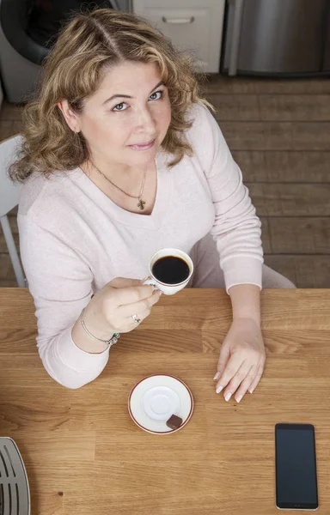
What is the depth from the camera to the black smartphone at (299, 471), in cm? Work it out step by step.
Edges: (295, 423), (297, 509)
Actual size across the line of sight: about 17.0 cm
Size in the image = sqrt((297 - 295)^2 + (509 - 423)^2) = 86 px
Focal length: about 600 px
Distance from the camera = focal length * actual size / size in the image = 600 * 17.0 / 86 = 118.6 cm
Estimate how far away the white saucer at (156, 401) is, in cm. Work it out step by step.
Edges: (127, 404), (193, 404)
Actual size across the line of sight: about 13.9 cm
Size in the image = 193 - 127 = 66 px
Distance from the camera = focal length * actual size / size in the image = 600 * 13.9 / 66 = 126.4 cm
